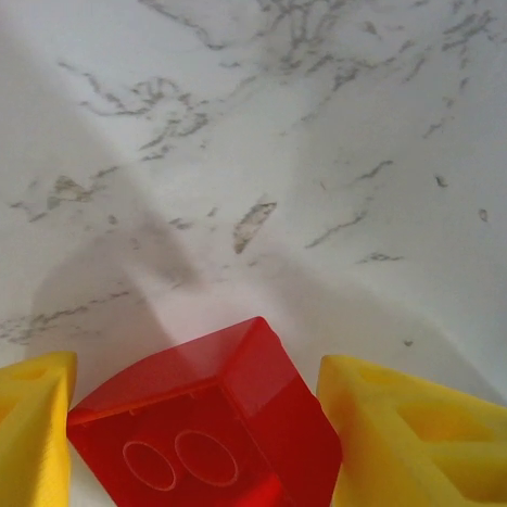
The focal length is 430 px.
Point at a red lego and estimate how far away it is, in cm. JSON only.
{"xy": [212, 422], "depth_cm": 8.3}
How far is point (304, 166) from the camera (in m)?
0.101
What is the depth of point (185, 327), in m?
0.100
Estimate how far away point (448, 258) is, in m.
0.106
